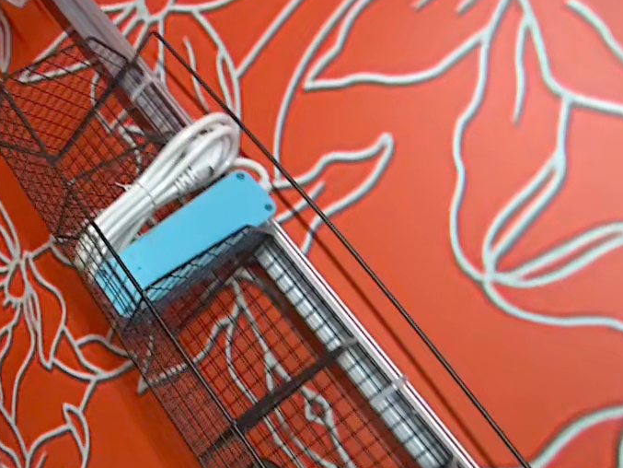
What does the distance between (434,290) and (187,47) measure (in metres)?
0.32

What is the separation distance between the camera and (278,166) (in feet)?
1.88

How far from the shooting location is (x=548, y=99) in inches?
22.42

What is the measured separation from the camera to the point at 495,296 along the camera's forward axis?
0.56 metres

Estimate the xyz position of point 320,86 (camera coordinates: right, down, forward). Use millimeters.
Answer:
(0, -124, 610)

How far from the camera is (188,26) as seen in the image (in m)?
0.65

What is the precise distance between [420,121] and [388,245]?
9.9 centimetres

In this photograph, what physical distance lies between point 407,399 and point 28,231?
44.6cm

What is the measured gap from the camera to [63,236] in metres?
0.51

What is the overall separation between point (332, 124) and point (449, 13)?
0.12m

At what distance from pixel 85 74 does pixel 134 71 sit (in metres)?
0.08

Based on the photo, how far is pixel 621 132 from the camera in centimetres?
55.8

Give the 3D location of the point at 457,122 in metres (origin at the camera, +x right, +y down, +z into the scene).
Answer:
(0.106, -0.082, 0.581)

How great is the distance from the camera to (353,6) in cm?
60.9

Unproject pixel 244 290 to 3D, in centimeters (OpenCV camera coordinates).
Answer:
(-6.7, 5.0, 60.6)

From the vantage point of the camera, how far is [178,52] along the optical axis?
2.122ft

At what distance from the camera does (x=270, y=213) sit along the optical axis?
540mm
